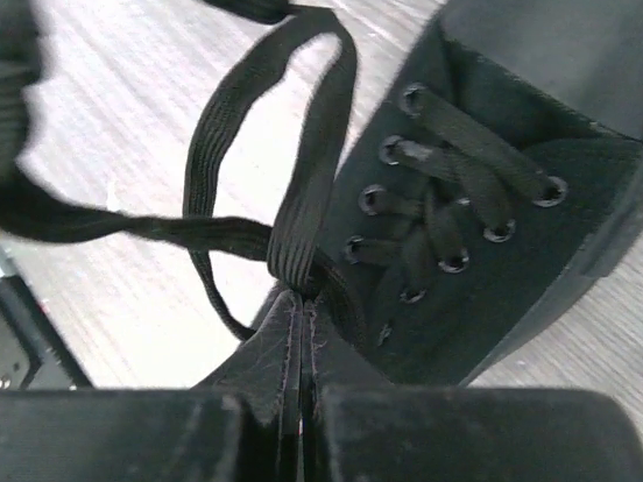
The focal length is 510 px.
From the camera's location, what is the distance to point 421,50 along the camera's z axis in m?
0.153

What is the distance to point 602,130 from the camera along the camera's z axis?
0.132 m

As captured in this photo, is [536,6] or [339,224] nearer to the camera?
[536,6]

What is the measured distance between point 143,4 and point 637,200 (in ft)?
0.820

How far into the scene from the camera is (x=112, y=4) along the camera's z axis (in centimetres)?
27.8

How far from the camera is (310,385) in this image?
0.081 metres

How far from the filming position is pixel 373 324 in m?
0.157

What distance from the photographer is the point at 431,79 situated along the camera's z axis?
0.491 feet

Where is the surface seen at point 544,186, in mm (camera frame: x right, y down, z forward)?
(61, -15, 140)

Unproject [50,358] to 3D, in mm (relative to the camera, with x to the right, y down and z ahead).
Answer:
(-178, 77, 325)

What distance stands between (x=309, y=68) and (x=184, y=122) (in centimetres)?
7.6

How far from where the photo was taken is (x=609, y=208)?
13.8 cm

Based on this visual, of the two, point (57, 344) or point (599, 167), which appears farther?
point (57, 344)

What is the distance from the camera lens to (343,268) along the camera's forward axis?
6.39 inches

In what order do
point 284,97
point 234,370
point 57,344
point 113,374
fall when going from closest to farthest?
point 234,370
point 284,97
point 113,374
point 57,344

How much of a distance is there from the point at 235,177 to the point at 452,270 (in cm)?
12.7

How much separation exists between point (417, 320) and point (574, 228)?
0.171 ft

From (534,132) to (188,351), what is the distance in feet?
0.661

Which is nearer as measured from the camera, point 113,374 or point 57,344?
point 113,374

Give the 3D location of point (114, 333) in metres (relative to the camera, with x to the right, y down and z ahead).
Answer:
(-0.123, 0.055, 0.295)

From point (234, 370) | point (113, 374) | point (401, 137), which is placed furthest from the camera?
point (113, 374)

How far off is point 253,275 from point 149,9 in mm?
152

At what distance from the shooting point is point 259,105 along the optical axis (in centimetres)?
23.3
